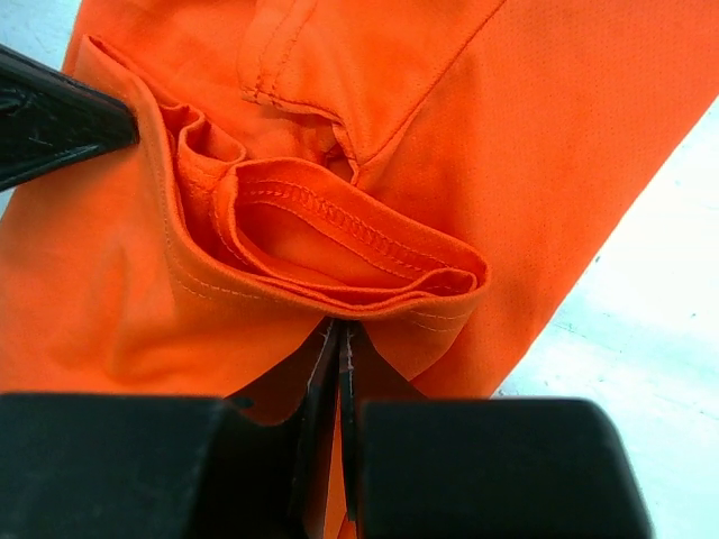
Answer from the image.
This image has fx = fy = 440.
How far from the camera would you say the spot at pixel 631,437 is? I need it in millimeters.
~153 mm

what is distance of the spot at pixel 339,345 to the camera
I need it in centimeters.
~11.3 cm

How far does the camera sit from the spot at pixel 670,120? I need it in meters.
~0.131 m

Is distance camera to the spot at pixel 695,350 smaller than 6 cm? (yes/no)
No

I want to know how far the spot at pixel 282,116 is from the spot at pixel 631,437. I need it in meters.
~0.170 m

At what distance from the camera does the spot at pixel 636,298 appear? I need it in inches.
~5.8 in

